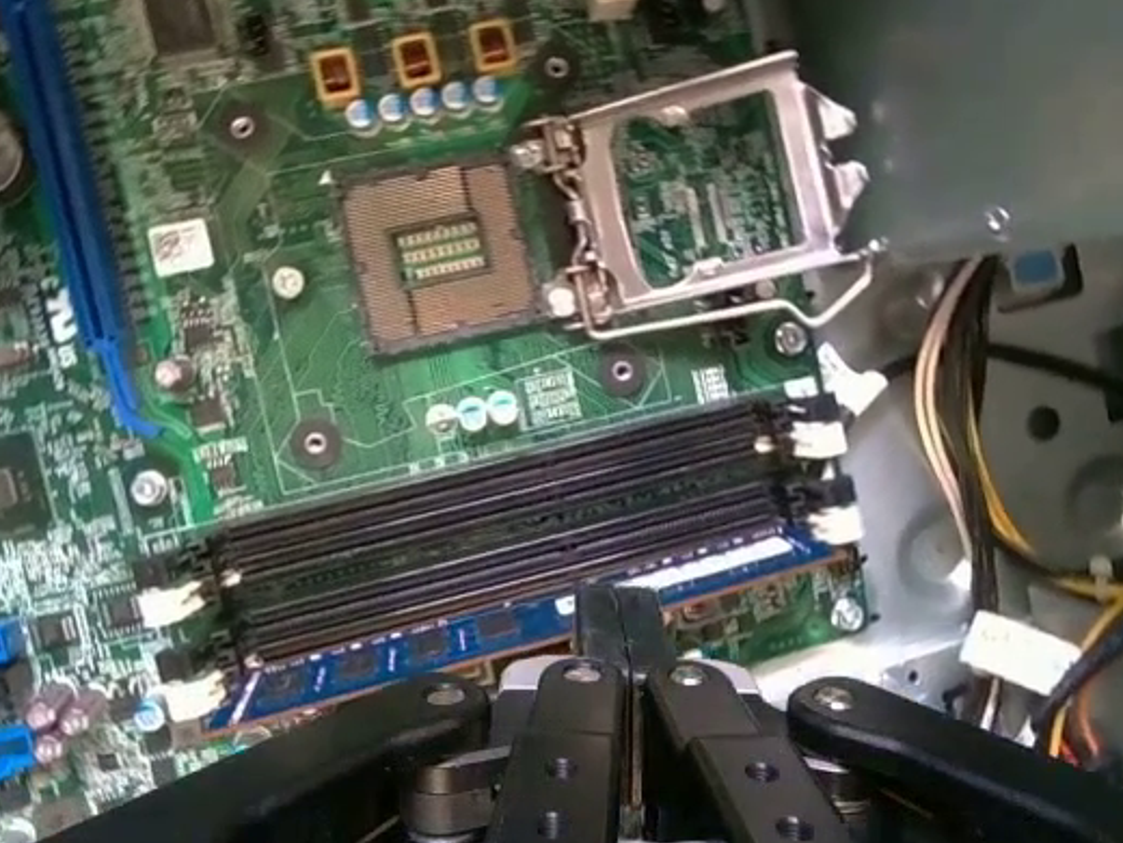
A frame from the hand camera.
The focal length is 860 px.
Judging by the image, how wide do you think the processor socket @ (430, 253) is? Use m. About 0.039 m
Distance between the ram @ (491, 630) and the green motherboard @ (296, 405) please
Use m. About 0.068 m
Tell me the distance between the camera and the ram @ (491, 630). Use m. About 0.187 m
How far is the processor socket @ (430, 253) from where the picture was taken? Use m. About 0.202 m
